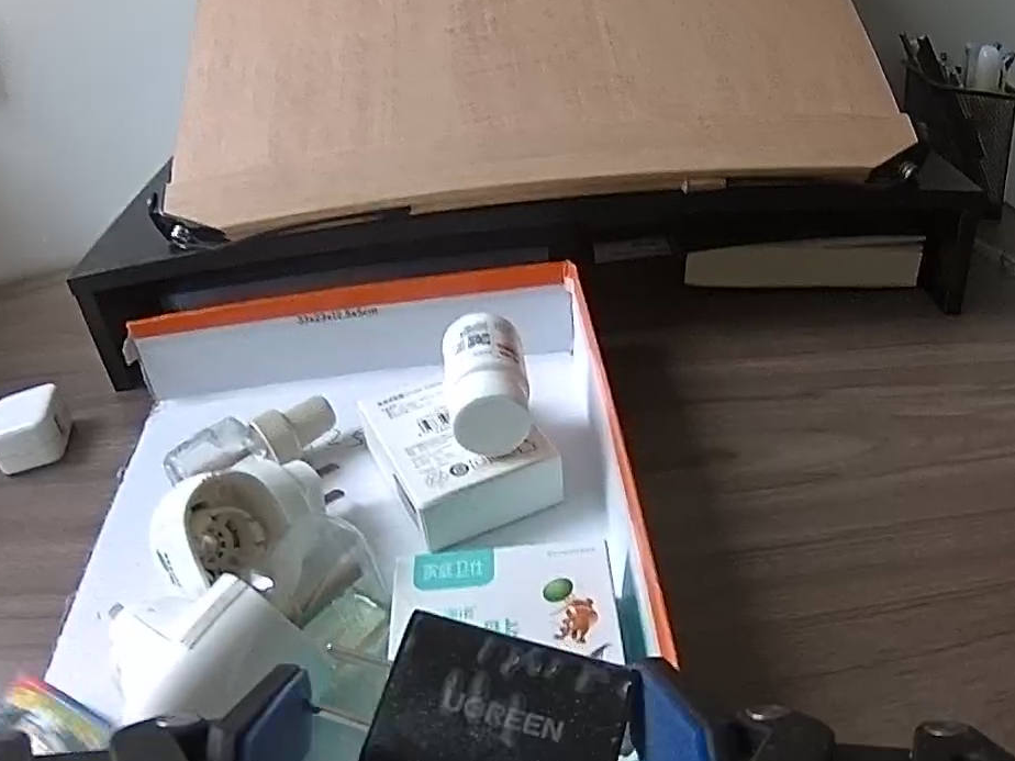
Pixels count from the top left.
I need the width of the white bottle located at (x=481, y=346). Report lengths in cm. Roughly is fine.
3 centimeters

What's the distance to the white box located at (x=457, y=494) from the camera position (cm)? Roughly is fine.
30 centimeters

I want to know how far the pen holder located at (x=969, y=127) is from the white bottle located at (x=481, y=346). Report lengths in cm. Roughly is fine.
41 centimeters

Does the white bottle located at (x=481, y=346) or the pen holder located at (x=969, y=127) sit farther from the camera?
The pen holder

